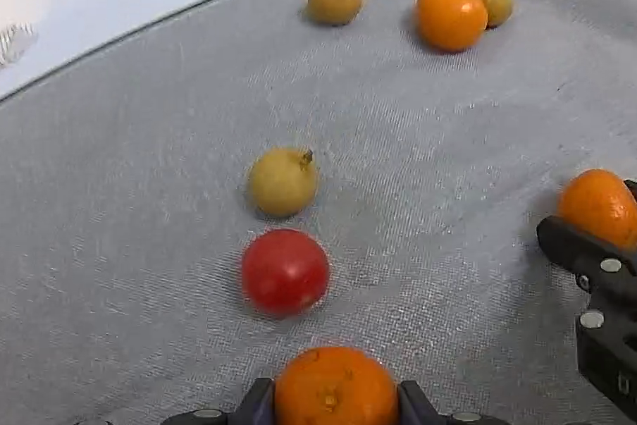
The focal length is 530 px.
<question>Want the orange located at 602,206 farther from the image centre? Push it from which side, right or left?</question>
<answer>left</answer>
<question>Does moving the yellow-green fruit located at 282,180 a short way to the right in the image take it farther from the orange located at 602,206?</question>
<answer>no</answer>
